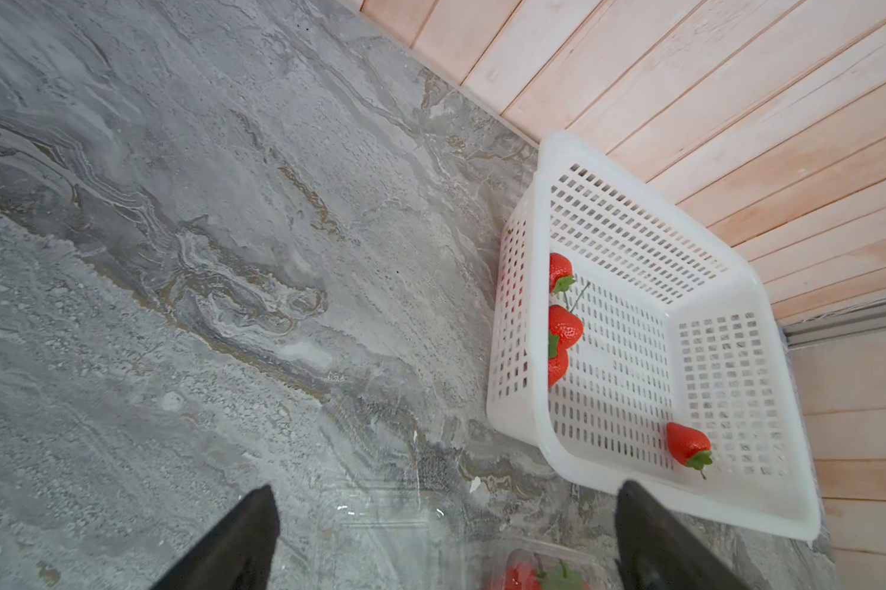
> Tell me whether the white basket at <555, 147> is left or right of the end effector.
Right
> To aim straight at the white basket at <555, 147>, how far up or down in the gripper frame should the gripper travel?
2.7cm up
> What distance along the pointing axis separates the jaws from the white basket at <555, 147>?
Approx. 27.0cm
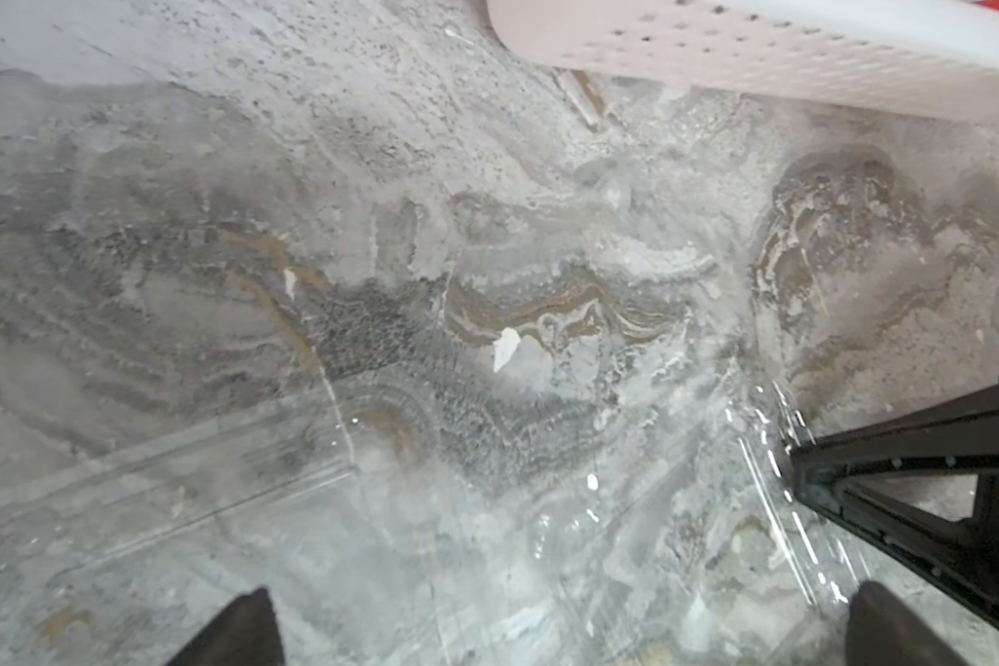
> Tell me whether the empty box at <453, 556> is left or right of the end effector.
Left
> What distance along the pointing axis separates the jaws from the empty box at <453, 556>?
Approx. 5.7cm
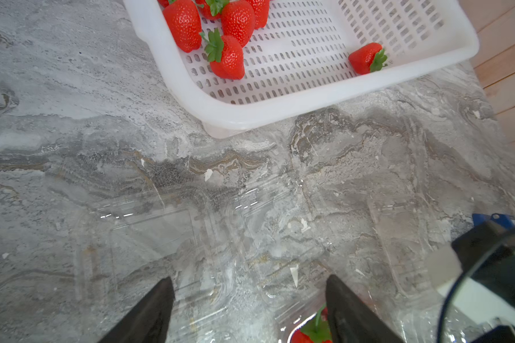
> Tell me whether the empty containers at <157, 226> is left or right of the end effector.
Left
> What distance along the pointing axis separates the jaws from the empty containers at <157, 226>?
Approx. 7.2cm
